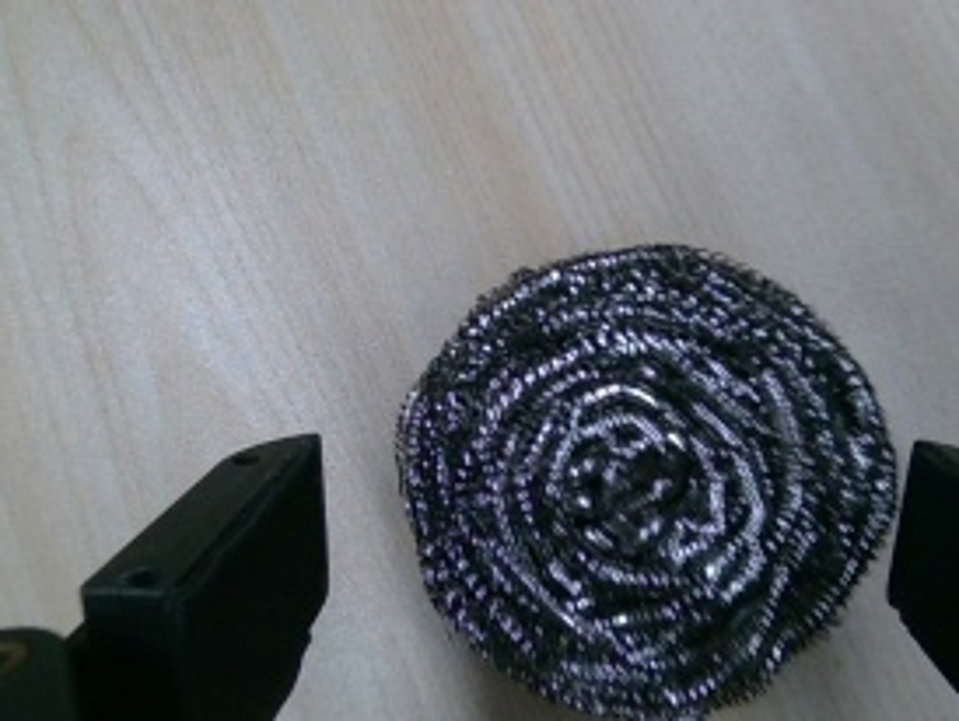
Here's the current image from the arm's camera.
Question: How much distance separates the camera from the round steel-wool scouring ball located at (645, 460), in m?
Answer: 0.086

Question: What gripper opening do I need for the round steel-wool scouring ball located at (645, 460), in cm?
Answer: 5.6

